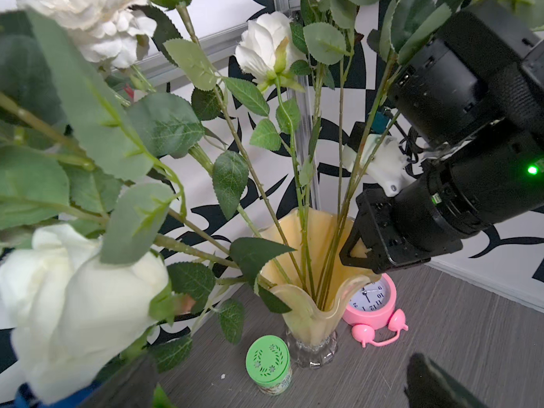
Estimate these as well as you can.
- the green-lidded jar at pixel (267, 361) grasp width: 2.6 inches
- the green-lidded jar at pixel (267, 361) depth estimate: 15.7 inches
